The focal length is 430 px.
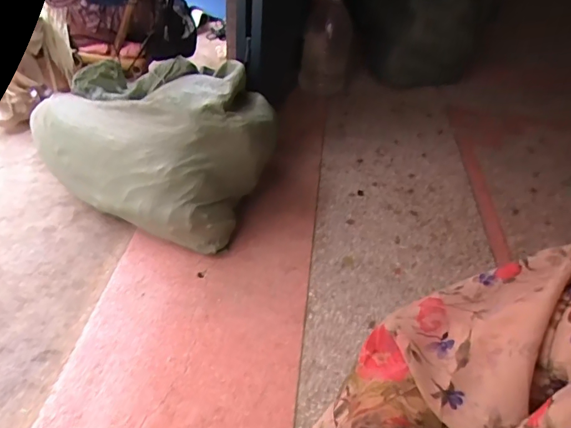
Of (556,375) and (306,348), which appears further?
(306,348)

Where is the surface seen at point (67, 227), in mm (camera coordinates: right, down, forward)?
(-651, 39, 1278)

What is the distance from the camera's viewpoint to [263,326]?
1032mm

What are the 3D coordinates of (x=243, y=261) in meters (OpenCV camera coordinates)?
(-0.117, 0.132, 1.192)

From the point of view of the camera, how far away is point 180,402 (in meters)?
0.904

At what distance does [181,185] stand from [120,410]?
20.49 inches

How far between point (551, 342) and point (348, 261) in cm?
98.7

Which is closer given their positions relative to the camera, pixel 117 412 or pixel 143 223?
pixel 117 412

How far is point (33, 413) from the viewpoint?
86.6cm

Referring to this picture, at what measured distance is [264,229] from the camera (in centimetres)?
129.9

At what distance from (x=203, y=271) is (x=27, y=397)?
0.467 meters

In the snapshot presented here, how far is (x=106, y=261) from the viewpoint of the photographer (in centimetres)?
118.1

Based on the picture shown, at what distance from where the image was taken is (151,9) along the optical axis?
1.435 meters

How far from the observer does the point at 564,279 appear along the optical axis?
0.794 ft

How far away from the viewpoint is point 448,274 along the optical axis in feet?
4.066

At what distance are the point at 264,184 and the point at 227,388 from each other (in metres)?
0.658

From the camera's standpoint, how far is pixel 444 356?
293 mm

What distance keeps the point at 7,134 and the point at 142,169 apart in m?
0.918

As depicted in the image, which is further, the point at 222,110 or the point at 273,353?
the point at 222,110

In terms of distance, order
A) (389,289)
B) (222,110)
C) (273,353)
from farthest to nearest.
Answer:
(389,289) → (222,110) → (273,353)

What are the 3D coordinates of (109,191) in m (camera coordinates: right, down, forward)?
(-0.458, -0.058, 1.110)

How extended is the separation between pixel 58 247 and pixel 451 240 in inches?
45.35

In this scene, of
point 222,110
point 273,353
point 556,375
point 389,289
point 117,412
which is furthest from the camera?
point 389,289
